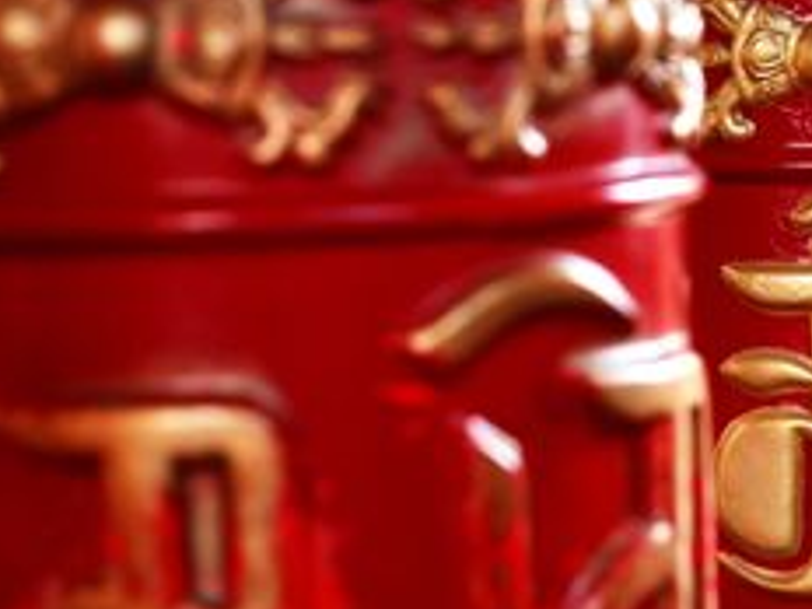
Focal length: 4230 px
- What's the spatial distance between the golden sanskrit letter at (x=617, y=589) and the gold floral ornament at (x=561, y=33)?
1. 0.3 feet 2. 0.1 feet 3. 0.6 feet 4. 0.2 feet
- 3. 0.6 feet
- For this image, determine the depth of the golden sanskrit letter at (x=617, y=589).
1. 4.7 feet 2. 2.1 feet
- 1. 4.7 feet
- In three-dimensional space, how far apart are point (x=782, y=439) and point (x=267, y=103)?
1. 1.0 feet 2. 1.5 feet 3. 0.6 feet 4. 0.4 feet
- 2. 1.5 feet
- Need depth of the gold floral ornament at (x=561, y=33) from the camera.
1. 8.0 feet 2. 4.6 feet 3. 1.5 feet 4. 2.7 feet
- 2. 4.6 feet
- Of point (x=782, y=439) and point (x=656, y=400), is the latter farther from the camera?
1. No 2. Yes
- 1. No
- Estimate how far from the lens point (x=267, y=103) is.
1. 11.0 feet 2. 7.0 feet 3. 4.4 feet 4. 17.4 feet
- 3. 4.4 feet
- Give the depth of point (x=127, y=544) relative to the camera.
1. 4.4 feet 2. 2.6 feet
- 1. 4.4 feet
